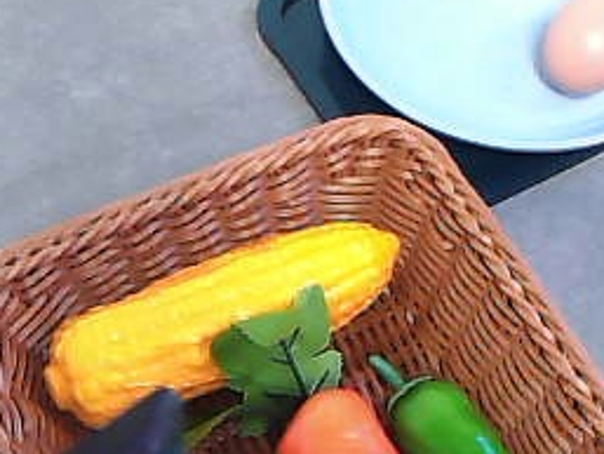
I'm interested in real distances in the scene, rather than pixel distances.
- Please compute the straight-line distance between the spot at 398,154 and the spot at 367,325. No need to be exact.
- 0.07 m
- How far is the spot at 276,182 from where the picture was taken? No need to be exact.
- 0.44 m
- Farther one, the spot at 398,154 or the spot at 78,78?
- the spot at 78,78
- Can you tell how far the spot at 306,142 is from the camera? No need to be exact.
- 0.43 m
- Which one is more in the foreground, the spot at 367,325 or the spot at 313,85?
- the spot at 367,325
